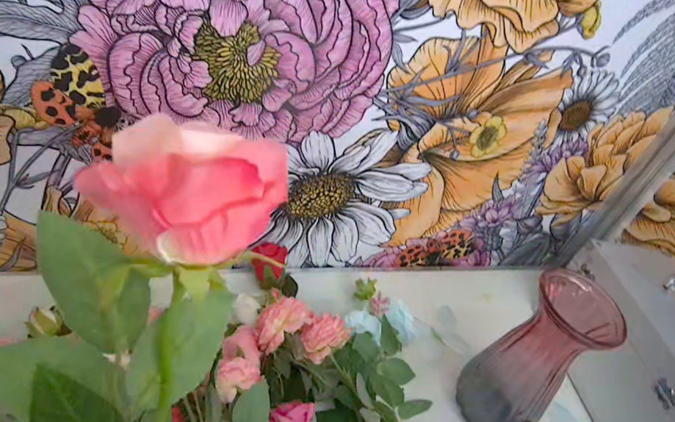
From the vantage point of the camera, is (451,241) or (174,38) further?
(451,241)

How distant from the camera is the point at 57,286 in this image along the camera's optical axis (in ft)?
0.63

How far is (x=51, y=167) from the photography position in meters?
0.54

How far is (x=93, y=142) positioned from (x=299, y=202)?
0.27 metres

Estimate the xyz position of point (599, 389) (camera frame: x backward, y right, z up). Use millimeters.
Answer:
(-734, 374, -237)

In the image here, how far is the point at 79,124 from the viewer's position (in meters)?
0.52

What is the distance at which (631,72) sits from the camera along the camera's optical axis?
2.367ft

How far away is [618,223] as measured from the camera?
0.92 meters

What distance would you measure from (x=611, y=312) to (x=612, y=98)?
0.34 metres

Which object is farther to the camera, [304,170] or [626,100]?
[626,100]

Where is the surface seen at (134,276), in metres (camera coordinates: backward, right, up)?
(-0.194, -0.081, -0.024)

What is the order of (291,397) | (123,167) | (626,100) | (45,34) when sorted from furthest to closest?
(626,100) → (291,397) → (45,34) → (123,167)

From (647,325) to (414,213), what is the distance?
0.34m

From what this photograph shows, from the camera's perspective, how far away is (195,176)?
16.8cm

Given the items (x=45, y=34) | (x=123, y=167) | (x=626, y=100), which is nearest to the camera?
(x=123, y=167)

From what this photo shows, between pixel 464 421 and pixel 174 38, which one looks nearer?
pixel 174 38

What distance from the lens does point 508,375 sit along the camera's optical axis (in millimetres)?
607

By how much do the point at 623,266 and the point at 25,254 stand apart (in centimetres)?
82.2

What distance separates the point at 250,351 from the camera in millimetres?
565

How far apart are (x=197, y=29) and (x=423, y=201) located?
41.9 centimetres

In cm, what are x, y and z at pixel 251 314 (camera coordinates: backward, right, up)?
(-62.4, -11.0, -12.0)

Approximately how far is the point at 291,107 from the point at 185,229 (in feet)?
1.41

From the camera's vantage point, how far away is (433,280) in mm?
851
